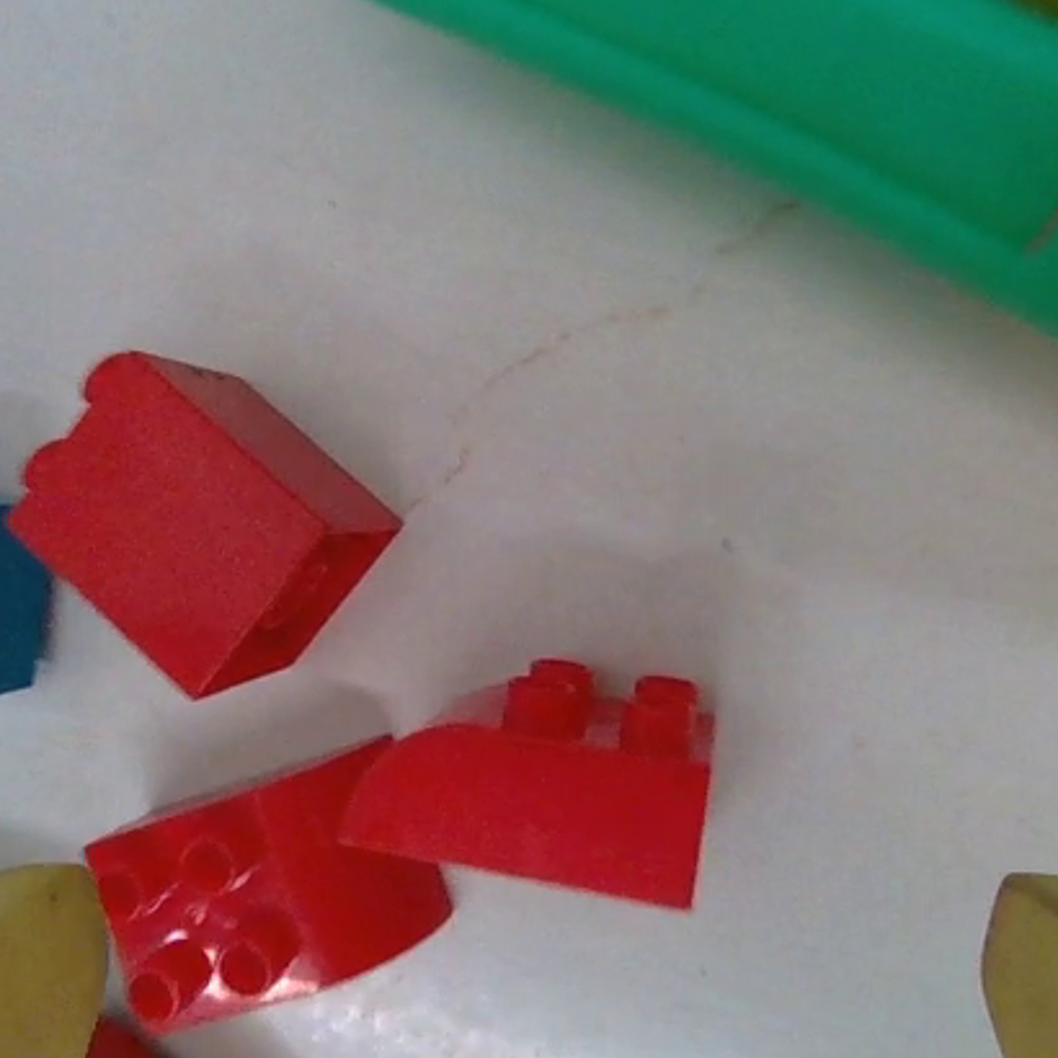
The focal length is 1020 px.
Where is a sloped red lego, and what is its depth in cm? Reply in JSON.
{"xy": [545, 803], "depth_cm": 12.9}
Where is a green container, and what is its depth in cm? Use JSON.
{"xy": [801, 68], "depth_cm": 11.2}
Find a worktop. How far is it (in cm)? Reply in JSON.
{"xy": [876, 584], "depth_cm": 15.0}
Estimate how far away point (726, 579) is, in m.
0.154
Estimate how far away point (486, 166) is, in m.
0.159
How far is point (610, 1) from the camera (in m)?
0.117
